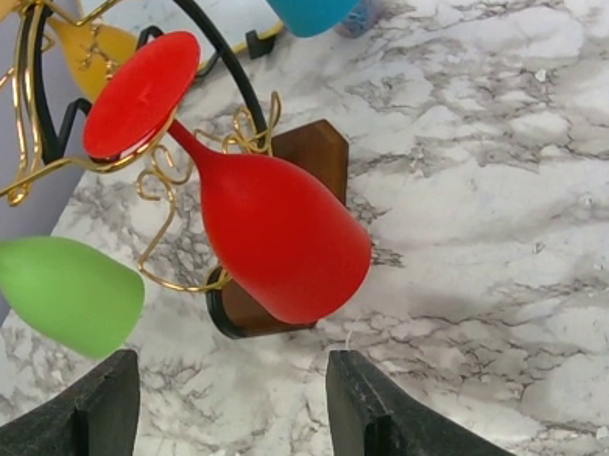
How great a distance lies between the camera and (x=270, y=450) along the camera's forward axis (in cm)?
48.4

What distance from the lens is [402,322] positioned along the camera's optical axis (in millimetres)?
473

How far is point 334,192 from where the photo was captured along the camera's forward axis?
1.827 ft

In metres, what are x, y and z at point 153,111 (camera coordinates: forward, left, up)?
(0.278, 0.068, 0.052)

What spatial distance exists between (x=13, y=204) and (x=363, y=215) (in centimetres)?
29.8

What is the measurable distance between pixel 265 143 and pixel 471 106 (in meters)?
0.185

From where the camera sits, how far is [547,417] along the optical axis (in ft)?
1.262

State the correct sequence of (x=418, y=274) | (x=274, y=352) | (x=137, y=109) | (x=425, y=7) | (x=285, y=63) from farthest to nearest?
(x=285, y=63), (x=425, y=7), (x=274, y=352), (x=418, y=274), (x=137, y=109)

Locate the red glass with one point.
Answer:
[282, 237]

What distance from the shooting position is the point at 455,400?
42.2cm

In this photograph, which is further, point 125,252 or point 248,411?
point 125,252

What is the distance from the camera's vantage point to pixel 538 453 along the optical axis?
378 millimetres

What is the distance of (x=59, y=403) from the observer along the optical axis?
0.101 meters

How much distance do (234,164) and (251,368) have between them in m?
0.255

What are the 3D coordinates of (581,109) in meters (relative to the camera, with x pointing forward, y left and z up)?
(0.475, -0.204, 0.086)

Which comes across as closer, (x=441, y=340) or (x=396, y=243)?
(x=441, y=340)

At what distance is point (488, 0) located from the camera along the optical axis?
0.579m

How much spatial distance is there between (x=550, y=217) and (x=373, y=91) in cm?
23.0
